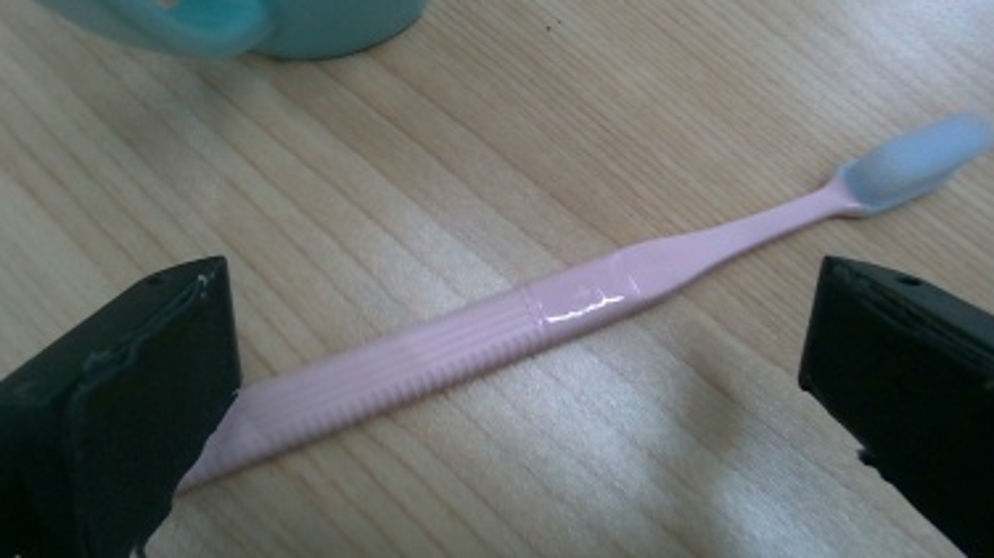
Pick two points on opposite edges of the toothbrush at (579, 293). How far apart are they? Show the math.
True span ≈ 1.3 cm
Edge pixels: (571, 271), (594, 330)
Apparent span = √((594 − 571)² + (330 − 271)²) = 63 px
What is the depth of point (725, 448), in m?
0.107
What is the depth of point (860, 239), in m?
0.124
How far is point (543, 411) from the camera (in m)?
0.108
